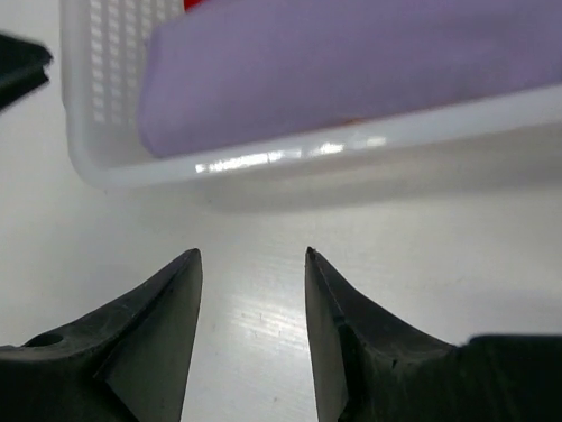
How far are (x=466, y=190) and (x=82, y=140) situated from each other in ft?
0.835

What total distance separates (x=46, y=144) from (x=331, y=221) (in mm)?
343

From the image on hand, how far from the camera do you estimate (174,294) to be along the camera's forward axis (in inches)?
4.23

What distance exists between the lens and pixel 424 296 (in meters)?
0.291

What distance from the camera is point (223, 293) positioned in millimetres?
362

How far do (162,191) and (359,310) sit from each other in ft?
1.081

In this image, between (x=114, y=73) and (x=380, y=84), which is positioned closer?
(x=380, y=84)

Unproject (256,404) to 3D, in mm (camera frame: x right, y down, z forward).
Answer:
(-19, 151, 344)

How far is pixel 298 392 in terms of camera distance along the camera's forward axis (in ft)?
1.076

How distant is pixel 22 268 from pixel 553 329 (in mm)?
503

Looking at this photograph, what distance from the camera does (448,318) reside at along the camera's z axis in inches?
11.20

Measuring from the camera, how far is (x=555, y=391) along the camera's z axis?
0.032 meters

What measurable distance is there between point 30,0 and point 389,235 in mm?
495

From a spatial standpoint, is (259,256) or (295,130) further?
(259,256)

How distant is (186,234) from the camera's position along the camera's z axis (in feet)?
1.253

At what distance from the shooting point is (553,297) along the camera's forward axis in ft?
0.849

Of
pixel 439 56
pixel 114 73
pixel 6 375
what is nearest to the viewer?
pixel 6 375

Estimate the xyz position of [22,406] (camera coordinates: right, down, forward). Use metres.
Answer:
(-0.029, 0.022, 0.049)

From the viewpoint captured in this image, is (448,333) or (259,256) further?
(259,256)

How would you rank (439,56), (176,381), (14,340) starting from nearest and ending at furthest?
(176,381) → (439,56) → (14,340)

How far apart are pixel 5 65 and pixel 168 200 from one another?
164mm

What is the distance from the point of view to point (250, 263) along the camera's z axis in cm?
35.2

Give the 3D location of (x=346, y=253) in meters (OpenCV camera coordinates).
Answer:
(0.046, 0.030, 0.316)
